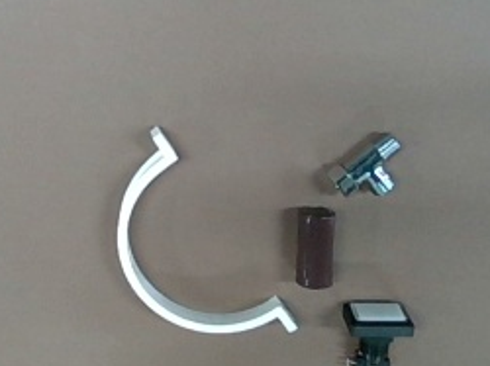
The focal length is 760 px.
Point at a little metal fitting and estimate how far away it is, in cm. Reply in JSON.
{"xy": [359, 169], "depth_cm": 59.4}
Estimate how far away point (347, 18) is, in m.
0.590
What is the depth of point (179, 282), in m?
0.634
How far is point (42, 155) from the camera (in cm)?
61.6
